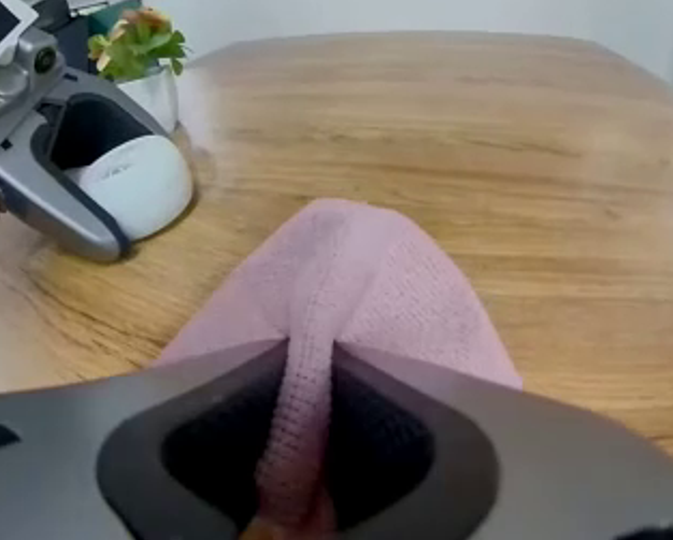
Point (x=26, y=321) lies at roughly 14.9 cm from the camera.
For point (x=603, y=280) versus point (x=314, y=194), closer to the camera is point (x=603, y=280).
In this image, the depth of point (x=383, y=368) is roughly 9.8 cm.
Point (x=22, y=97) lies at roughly 12.2 cm from the camera.
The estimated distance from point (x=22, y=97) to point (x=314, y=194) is 19.6 cm.
